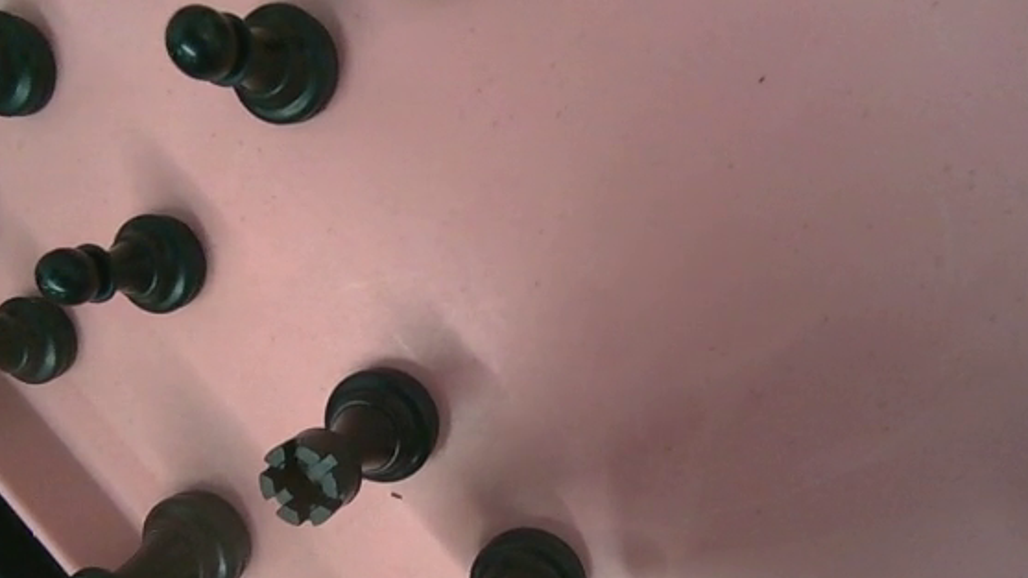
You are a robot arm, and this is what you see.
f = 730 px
To fit around the black pawn at [274, 56], the fingers should spread 1.3 cm.
